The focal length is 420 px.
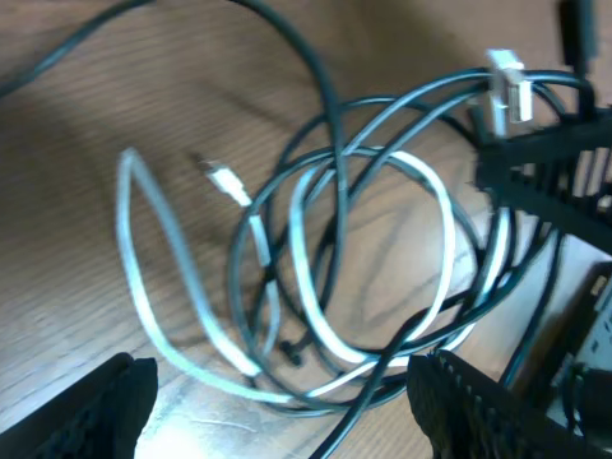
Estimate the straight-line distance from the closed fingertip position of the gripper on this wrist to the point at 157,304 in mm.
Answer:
129

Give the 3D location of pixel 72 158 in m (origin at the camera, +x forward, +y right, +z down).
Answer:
(0.189, -0.111, -0.033)

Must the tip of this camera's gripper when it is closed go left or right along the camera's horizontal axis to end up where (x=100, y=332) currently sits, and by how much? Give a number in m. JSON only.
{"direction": "left", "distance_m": 0.089}

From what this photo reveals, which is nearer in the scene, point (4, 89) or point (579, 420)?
point (4, 89)

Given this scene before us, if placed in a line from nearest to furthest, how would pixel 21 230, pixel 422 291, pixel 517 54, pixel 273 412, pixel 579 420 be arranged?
pixel 21 230, pixel 273 412, pixel 422 291, pixel 579 420, pixel 517 54

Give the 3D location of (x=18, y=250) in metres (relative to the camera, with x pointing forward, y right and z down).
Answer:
(0.172, -0.125, 0.009)

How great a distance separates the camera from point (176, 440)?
201 millimetres

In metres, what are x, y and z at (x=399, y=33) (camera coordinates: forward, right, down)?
(0.344, 0.076, -0.161)

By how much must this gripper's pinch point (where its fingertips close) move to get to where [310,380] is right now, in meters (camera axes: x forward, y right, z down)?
(0.158, 0.009, 0.058)

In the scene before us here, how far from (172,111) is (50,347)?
13.1 centimetres

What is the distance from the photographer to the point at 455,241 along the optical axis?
0.352 metres

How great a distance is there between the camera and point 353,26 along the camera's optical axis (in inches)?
12.29

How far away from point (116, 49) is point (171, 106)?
1.52 inches

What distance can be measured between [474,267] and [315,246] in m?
0.169

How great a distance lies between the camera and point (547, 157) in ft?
0.559

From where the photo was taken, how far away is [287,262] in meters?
0.253

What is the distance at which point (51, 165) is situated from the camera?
0.183 metres

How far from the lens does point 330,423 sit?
25.8 cm

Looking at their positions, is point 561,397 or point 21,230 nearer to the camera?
point 21,230

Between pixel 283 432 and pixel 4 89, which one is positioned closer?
pixel 4 89

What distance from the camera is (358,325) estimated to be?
281 mm

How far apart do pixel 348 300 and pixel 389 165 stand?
0.109m

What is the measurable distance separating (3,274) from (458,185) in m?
0.331

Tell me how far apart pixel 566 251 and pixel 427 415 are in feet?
1.466

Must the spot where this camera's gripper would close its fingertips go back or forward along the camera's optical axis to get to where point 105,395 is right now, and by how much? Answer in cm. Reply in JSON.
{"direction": "back", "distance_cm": 2.2}

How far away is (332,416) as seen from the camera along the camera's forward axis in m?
0.259

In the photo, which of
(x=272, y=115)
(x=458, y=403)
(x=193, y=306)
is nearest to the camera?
(x=458, y=403)
